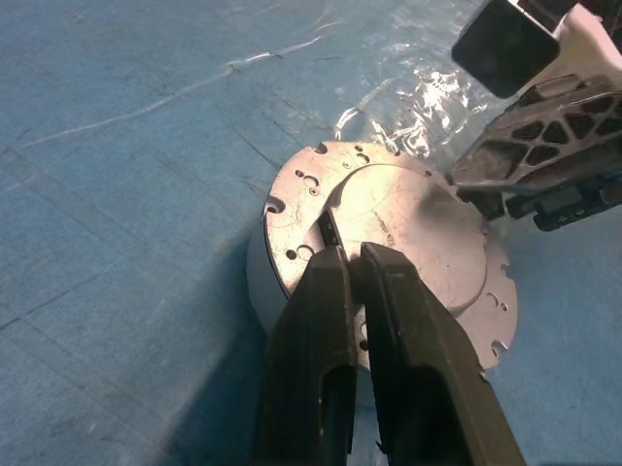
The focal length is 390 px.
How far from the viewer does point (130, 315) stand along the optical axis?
117 mm

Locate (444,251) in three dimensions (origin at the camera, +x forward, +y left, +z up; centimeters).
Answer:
(12.3, -4.3, -0.5)

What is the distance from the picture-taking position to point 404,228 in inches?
4.79

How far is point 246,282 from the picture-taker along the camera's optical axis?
137 millimetres

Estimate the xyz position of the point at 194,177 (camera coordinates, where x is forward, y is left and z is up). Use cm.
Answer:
(15.6, 4.7, 2.4)

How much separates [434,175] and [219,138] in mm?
96

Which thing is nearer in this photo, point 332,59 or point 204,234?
point 204,234

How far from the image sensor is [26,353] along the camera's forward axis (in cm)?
10.1

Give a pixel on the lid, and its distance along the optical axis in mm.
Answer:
(414, 228), 123 mm

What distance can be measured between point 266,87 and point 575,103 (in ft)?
0.48

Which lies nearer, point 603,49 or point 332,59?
point 603,49

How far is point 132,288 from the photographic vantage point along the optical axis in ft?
0.40

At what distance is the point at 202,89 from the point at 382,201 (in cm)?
11.8

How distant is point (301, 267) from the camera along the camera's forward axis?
10.6 centimetres

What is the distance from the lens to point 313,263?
85 millimetres

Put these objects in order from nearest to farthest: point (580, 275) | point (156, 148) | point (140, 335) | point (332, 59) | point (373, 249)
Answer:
point (373, 249), point (140, 335), point (156, 148), point (580, 275), point (332, 59)

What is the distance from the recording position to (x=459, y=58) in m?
0.17

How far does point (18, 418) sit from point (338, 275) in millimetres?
87
